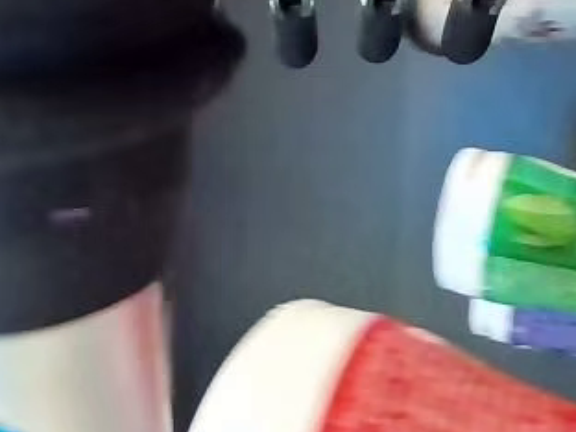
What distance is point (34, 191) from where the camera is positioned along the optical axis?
0.192ft

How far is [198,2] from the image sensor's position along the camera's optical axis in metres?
0.056

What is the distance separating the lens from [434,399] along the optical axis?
0.123 m

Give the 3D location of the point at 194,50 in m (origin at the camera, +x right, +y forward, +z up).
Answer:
(-0.010, 0.059, 0.018)

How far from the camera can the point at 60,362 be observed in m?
0.073

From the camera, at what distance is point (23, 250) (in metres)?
0.063

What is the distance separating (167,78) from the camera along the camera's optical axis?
0.058 meters

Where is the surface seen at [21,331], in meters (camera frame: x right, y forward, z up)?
(-0.032, 0.070, -0.014)

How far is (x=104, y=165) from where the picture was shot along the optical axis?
0.060 meters

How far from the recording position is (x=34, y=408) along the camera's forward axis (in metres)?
0.076

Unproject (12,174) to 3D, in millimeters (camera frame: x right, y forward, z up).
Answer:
(-28, 56, 4)

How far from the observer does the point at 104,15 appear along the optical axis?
0.050m
